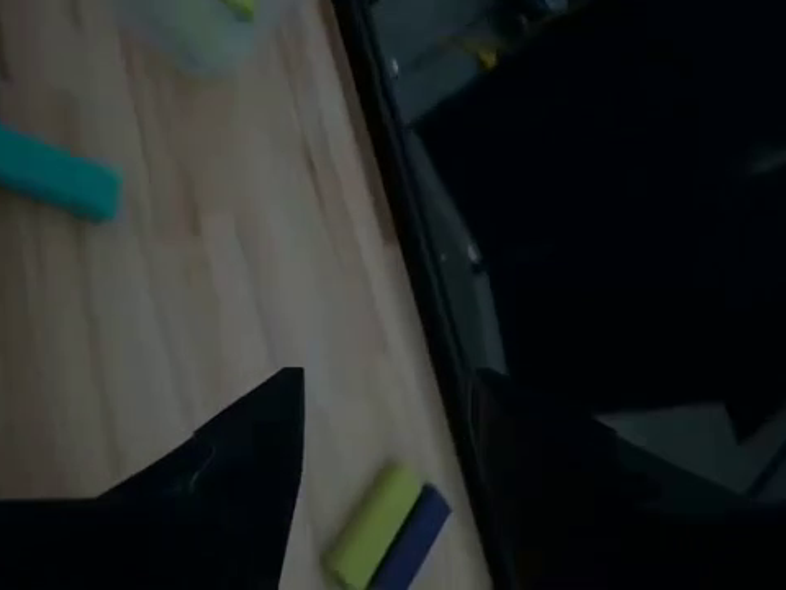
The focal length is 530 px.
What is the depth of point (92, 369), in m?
0.24
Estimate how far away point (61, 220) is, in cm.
25.4
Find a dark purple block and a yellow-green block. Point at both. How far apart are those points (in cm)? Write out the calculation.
Dark purple block: pixel (415, 541), depth ≈ 31.5 cm
Yellow-green block: pixel (356, 554), depth ≈ 28.8 cm
Offset in the image plane ≈ 3.7 cm
Depth offset = 31.5 - 28.8 = 2.7 cm
Distance = √(offset in the image plane² + depth offset²) = √(3.7² + 2.7²) = 4.6 cm
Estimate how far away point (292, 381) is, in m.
0.10
